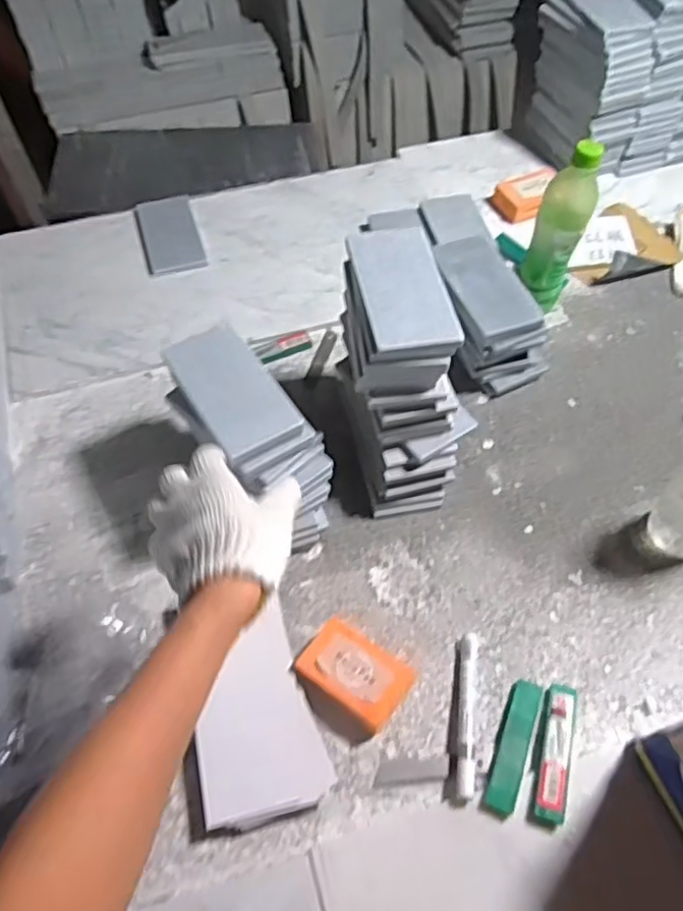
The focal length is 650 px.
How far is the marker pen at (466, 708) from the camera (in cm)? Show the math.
Edge pixels: (468, 633), (464, 803)
True size across the line of sight ~ 15.3 cm
Apparent size = sqrt((468 - 464)**2 + (803 - 633)**2) = 170 px
Distance = focal length * true size / apparent size = 650 * 15.3 / 170 = 58.5 cm
